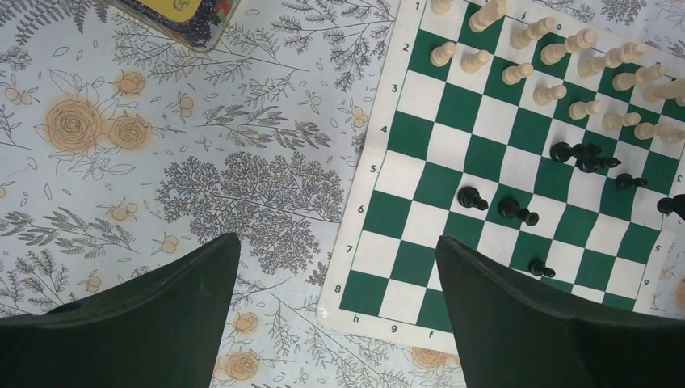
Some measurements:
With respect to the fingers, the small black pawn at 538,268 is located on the right.
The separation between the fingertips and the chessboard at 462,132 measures 21.3 centimeters.
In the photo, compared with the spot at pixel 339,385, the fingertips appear higher.
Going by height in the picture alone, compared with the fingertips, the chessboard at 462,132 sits higher.
